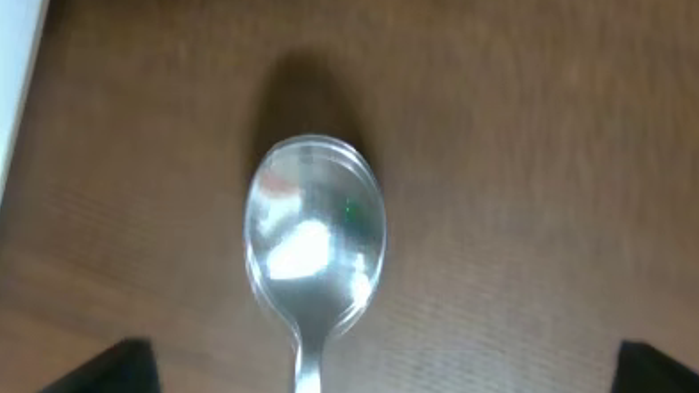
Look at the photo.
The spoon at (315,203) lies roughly 3.0in from the fingertips.
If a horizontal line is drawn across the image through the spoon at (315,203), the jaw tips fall below it.
